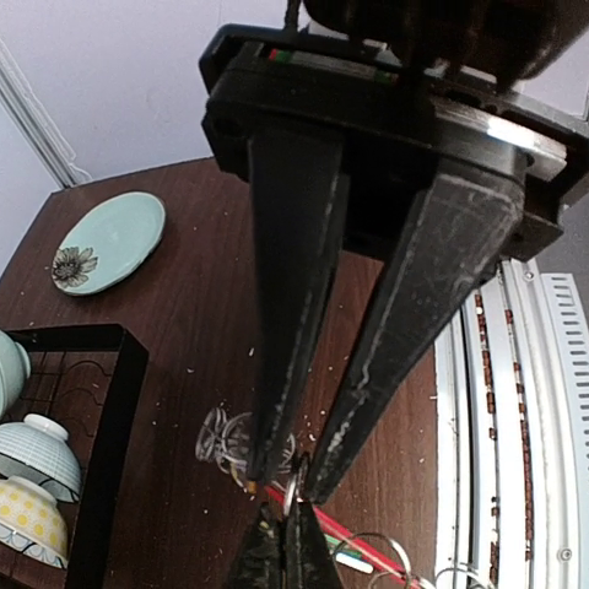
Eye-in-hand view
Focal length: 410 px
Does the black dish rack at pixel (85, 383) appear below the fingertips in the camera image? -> No.
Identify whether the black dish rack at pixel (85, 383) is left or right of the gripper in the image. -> Left.
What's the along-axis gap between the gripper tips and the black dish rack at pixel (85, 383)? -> 28.6 cm.
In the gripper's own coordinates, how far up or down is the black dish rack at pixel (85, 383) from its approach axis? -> 17.3 cm down.
